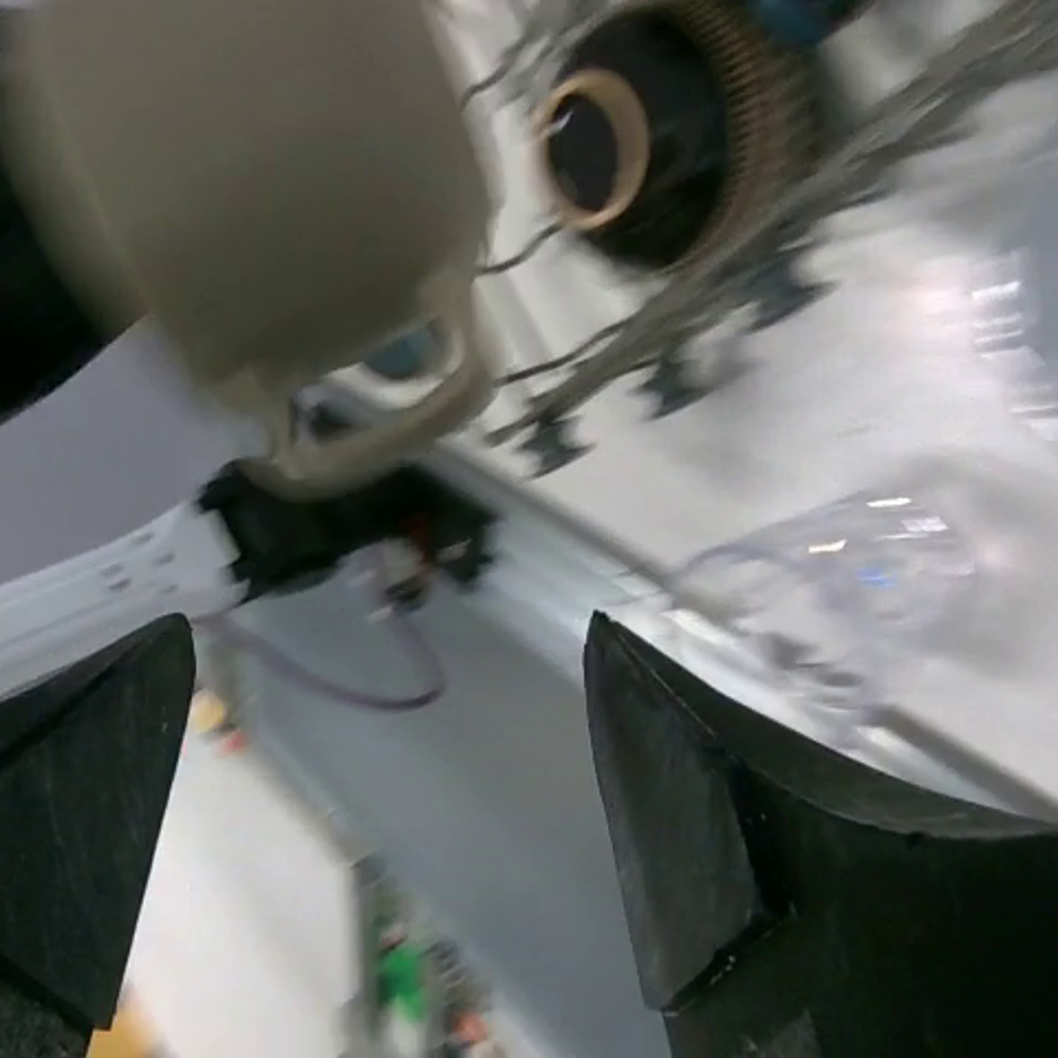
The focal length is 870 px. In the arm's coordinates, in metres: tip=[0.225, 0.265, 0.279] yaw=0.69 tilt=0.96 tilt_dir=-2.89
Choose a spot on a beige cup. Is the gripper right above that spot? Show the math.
Beige cup: pixel (245, 170)
Going straight down, the gripper lands at: (1033, 339)
Offset right in the picture ≈ -0.018 m
Offset up in the picture ≈ 0.073 m
Picture right, in the arm's axes = (cos(yaw), sin(yaw)) = (cos(0.69), sin(0.69)) = (0.771, 0.637)
Picture up, in the arm's axes = (-sin(yaw), cos(yaw)) = (-0.637, 0.771)
Move = offset right × picture right + offset up × picture up = -0.018 × (0.771, 0.637) + 0.073 × (-0.637, 0.771) = (-0.060, 0.045) m
Target = tip + move = (0.225, 0.265) + (-0.060, 0.045) = (0.165, 0.310) m
Distance to move = √((-0.060)² + 0.045²) = 0.075 m
Lined up (within 0.02 m)? 0.075 ≥ 0.02, so no
